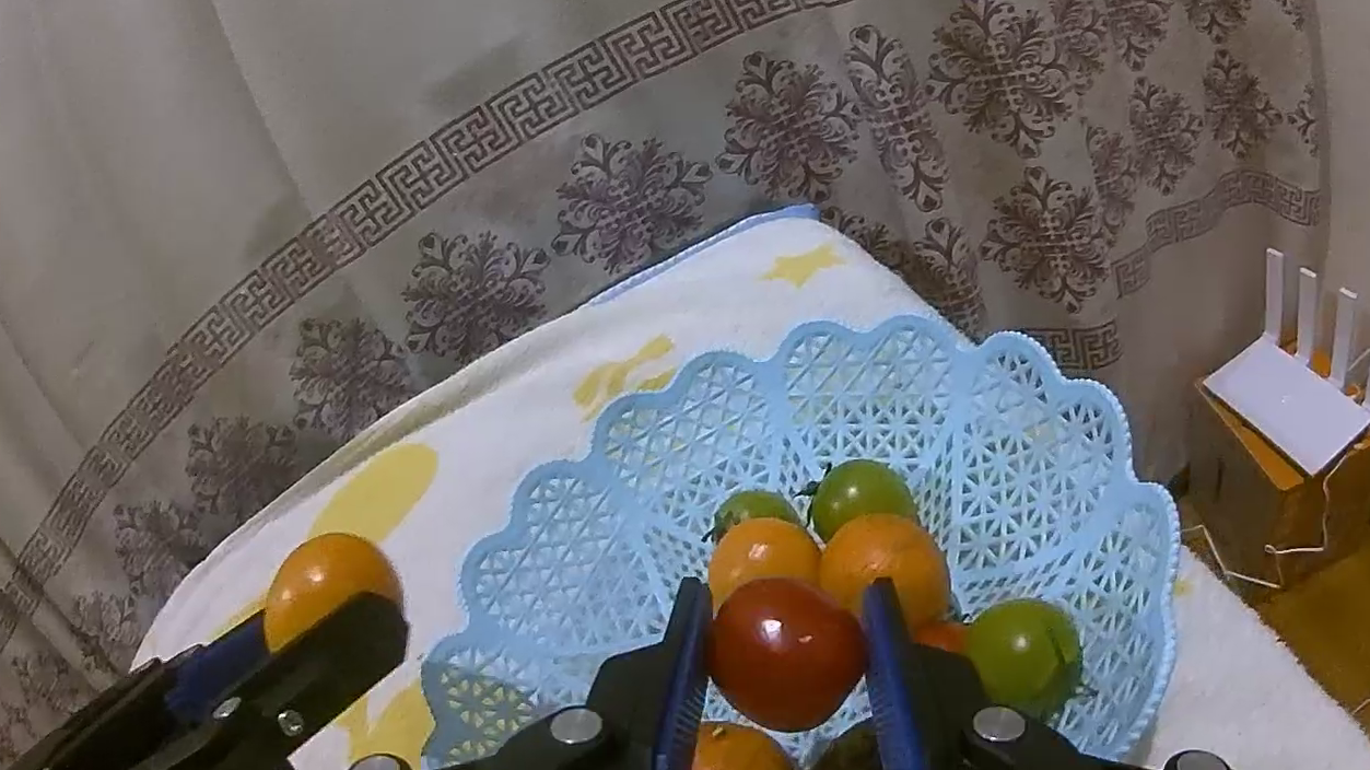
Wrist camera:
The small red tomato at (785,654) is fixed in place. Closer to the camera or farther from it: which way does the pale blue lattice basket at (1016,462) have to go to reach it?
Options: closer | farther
closer
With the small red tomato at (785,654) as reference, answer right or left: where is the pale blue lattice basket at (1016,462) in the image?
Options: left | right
right
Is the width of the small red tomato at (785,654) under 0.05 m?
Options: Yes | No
Yes
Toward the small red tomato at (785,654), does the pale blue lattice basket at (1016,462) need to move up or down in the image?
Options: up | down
down
